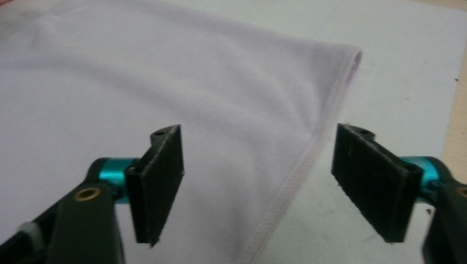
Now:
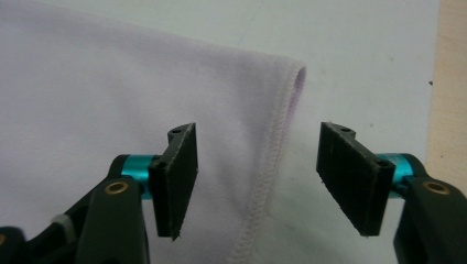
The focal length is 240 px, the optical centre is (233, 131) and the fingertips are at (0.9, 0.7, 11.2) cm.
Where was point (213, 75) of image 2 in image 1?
[292, 57]
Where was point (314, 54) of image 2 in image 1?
[368, 49]
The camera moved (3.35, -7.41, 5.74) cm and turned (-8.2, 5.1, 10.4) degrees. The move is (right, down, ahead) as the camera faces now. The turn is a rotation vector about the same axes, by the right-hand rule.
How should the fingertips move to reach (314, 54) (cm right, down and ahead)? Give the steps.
Match in image 1: (368, 49)
Lens distortion: small
Without the rotation = (368, 49) rotated by (8.2, -5.1, -10.4) degrees = (329, -9)
Disparity in y = -9 - 54 = -63 px
Pixels from centre = -9 - 131 = -140 px
Depth = (focal length × move down - pixels from centre × move ahead) / disparity = (240 × (-7.41) - (-140) × 5.74) / (-63) = (-1778.4 - (-803.6)) / (-63) = -974.8 / (-63) = 15.5 cm
Right of the camera = (x - centre x) × depth / focal length = (314 - 233) × 15.5 / 240 = 5.2 cm
Down from the camera = (y - centre y) × depth / focal length = (54 - 131) × 15.5 / 240 = -5.0 cm
From the fingertips = (right, down, depth) - fingertips = (5.2, -5.0, 15.5) - (0.9, 0.7, 11.2) = (4.3, -5.7, 4.3) cm
Between the fingers? no
